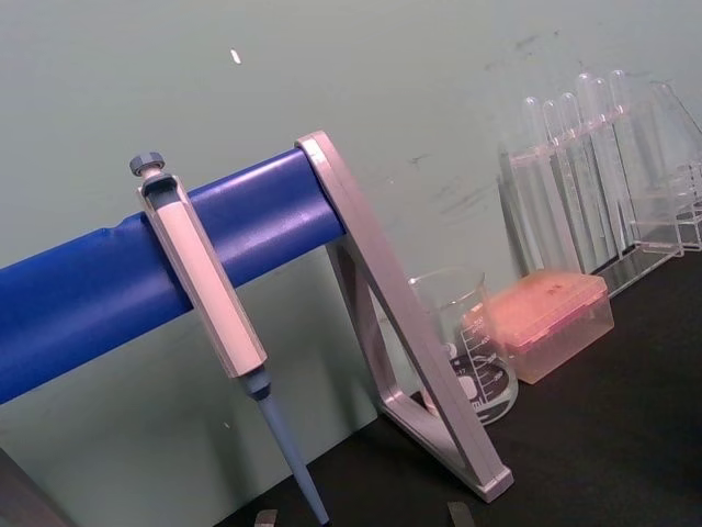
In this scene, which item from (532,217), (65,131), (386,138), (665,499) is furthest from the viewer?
(532,217)

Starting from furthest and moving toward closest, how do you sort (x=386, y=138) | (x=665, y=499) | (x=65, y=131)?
(x=386, y=138)
(x=65, y=131)
(x=665, y=499)

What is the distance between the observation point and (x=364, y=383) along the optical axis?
419 mm

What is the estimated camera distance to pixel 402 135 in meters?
0.394

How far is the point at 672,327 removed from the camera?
1.181 feet

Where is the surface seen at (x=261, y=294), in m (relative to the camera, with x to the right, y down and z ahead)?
(-0.081, 0.033, 0.382)

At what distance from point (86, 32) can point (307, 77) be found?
0.529 feet

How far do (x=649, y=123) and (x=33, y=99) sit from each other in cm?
58.9

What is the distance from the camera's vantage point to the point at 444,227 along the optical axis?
1.395 feet

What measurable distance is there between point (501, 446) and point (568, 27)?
397 millimetres

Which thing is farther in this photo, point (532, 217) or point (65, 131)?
point (532, 217)

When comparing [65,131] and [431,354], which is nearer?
[431,354]

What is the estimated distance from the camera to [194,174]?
34.3 centimetres

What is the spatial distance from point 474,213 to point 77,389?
384mm

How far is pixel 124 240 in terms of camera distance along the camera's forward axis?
19.9 cm

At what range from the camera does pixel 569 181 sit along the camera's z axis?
0.461 m

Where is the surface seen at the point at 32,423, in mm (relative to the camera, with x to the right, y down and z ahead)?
(-248, 129, 332)

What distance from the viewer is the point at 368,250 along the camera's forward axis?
0.236 meters

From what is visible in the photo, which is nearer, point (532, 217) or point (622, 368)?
point (622, 368)

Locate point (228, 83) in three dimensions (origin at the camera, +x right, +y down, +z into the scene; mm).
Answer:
(-98, -136, 339)

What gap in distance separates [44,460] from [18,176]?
0.728 feet

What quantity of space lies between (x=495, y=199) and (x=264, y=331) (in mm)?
261

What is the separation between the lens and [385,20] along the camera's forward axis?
36.8 cm
